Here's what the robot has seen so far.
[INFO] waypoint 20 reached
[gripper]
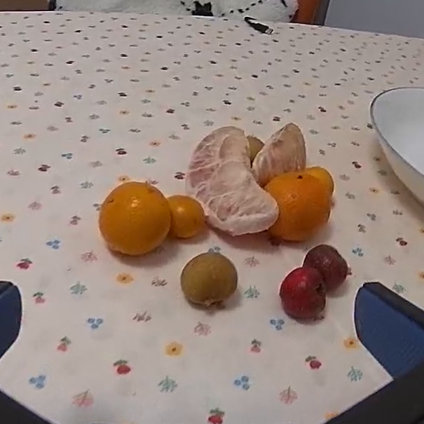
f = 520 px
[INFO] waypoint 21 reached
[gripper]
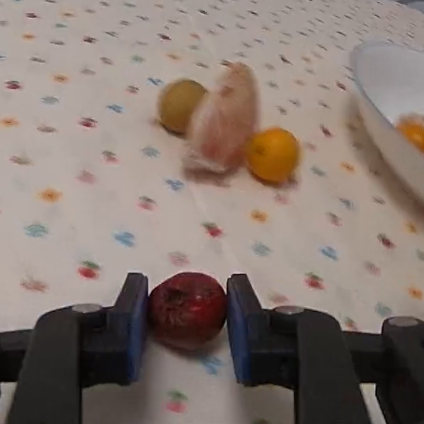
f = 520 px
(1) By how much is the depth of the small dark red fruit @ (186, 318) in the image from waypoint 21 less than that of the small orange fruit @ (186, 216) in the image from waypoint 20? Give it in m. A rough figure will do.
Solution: 0.14
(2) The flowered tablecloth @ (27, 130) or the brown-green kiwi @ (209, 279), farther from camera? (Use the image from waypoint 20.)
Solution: flowered tablecloth
